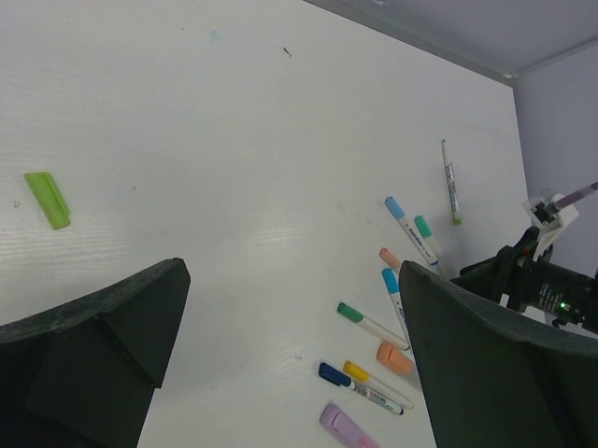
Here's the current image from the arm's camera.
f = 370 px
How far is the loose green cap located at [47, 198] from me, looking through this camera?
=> Roughly 24.7 centimetres.
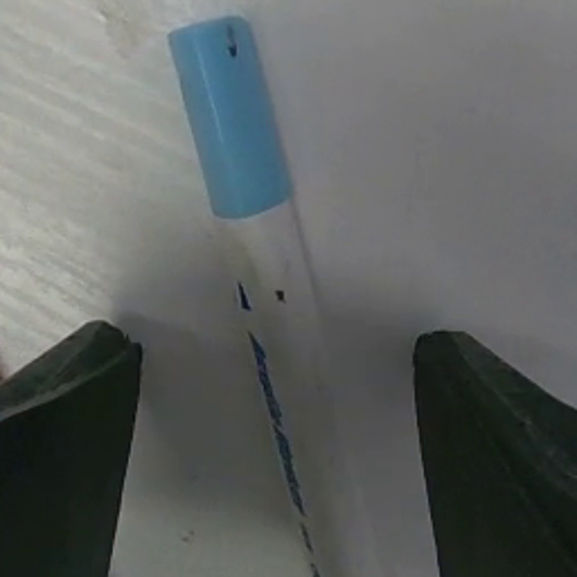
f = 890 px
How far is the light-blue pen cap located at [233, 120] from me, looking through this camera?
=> Roughly 13.6 centimetres.
